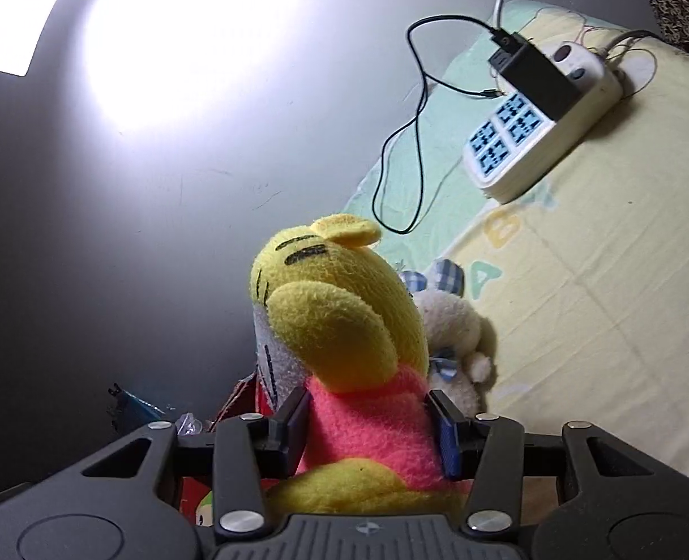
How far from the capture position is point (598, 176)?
0.902 feet

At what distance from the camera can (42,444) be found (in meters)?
1.25

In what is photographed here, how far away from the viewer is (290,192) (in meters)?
0.71

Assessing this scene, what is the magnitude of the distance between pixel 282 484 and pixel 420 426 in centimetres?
4.2

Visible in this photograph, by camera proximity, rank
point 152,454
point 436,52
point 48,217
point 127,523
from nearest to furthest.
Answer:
point 127,523 → point 152,454 → point 436,52 → point 48,217

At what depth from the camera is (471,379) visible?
30.4 cm

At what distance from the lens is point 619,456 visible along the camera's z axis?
66 mm

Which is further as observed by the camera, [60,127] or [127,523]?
[60,127]

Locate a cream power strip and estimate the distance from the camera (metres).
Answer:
(540,139), 0.306 metres

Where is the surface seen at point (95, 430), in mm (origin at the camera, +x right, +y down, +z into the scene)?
(-833, 486, 1161)

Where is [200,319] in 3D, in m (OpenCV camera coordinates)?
(-0.315, 0.083, 0.881)

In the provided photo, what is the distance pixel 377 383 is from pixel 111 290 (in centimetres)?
86.2

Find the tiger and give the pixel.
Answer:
(336,325)

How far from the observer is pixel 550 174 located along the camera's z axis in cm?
32.3

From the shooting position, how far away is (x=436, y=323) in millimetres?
303

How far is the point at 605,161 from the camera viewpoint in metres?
0.27

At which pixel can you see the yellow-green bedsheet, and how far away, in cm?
(681, 269), 19.2 cm

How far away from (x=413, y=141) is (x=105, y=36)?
518 mm

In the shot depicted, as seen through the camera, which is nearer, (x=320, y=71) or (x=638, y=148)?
(x=638, y=148)

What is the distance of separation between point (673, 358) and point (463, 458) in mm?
181
